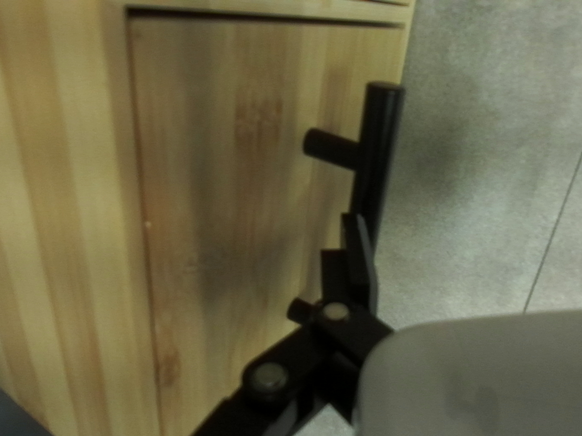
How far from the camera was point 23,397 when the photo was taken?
0.589 ft

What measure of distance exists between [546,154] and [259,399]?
16.6cm

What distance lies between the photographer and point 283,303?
17.8cm

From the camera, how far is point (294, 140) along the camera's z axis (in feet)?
0.482

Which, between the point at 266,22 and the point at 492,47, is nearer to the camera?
the point at 266,22

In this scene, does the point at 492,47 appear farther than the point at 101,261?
Yes

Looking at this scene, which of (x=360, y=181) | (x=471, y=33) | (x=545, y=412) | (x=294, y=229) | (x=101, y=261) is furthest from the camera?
(x=471, y=33)

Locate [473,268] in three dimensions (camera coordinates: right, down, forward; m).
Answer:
(0.096, 0.027, 0.222)

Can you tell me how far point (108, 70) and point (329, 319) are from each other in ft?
0.232

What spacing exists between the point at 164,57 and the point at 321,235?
0.355 feet

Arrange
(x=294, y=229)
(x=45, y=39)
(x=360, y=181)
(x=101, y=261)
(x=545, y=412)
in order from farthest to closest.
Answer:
(x=294, y=229), (x=360, y=181), (x=101, y=261), (x=45, y=39), (x=545, y=412)

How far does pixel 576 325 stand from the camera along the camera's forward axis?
0.248 ft

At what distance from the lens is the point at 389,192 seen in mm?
235

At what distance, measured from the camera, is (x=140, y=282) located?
0.366 ft

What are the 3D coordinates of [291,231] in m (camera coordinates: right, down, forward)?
(0.000, 0.005, 0.165)

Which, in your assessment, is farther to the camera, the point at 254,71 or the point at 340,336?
the point at 254,71

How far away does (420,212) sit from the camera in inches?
9.00

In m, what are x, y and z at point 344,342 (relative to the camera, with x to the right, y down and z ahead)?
(0.012, 0.028, 0.096)

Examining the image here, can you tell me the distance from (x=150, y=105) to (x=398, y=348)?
7.1 cm

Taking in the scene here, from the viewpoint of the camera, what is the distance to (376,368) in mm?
75

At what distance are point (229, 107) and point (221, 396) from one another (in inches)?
4.15

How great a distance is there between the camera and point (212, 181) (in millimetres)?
120

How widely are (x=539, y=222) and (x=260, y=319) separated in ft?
0.447
